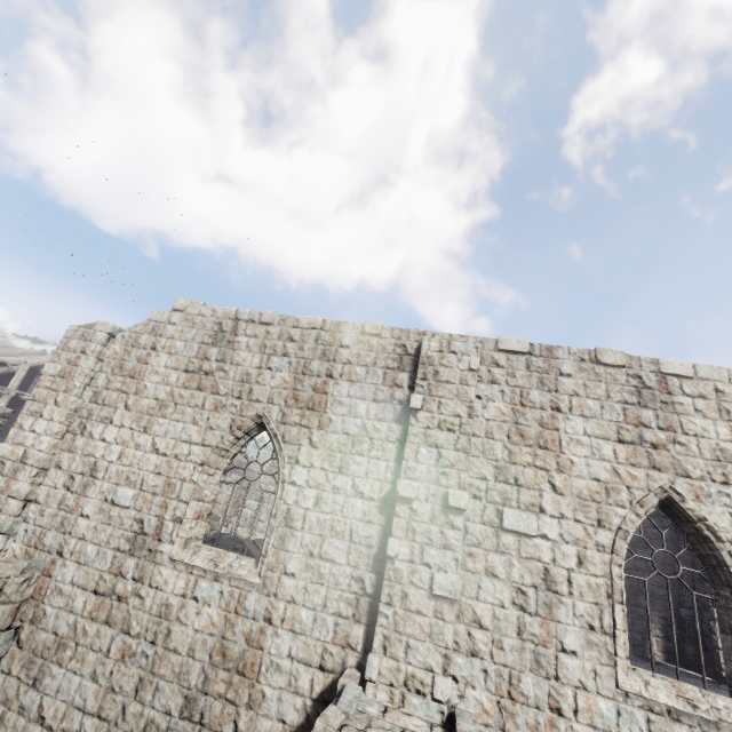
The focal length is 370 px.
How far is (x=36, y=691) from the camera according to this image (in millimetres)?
6957

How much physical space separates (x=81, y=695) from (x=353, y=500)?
610cm

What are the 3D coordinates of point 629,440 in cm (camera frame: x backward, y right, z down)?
(-723, 521, 148)

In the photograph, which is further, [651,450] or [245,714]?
[651,450]

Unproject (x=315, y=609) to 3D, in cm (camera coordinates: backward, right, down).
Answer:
(-683, -95, 453)

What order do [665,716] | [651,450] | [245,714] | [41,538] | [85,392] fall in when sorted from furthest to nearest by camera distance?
[85,392] > [41,538] > [651,450] > [245,714] > [665,716]

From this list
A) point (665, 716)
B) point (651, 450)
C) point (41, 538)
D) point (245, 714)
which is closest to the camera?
point (665, 716)

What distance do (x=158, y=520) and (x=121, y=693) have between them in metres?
2.92

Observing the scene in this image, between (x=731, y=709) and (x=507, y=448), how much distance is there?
15.7 feet

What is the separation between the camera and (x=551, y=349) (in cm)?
824

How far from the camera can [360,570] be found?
6.96 metres

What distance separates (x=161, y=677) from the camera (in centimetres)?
673

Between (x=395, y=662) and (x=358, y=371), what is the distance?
5477 millimetres

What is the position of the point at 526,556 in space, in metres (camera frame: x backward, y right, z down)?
(-6.64, 2.91, 3.45)

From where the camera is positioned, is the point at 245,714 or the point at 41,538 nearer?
the point at 245,714

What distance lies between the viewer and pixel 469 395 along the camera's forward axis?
7.77m

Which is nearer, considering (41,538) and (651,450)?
(651,450)

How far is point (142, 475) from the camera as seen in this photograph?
8453mm

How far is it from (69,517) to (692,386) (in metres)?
13.7

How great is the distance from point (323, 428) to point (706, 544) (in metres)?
7.43

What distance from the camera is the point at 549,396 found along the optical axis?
778 centimetres

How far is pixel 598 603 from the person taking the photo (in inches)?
245

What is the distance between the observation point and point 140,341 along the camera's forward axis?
9969 millimetres
